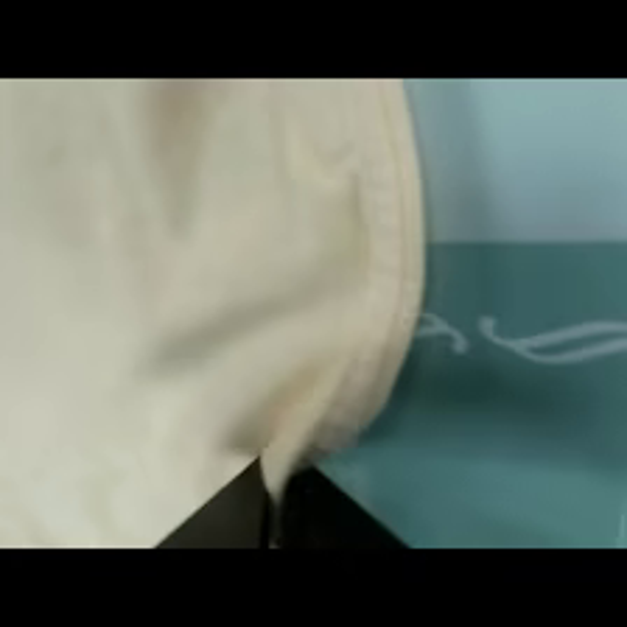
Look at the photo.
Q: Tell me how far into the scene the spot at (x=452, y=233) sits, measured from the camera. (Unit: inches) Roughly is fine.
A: 5 inches
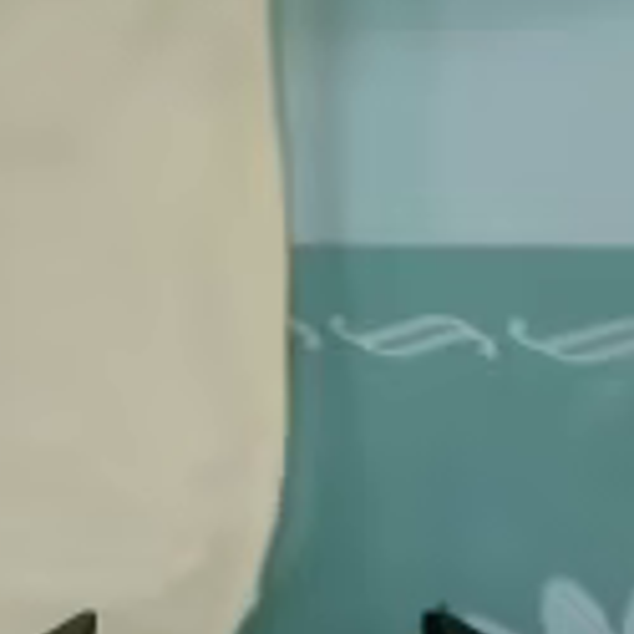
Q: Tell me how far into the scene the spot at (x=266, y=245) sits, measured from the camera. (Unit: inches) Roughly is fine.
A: 10 inches
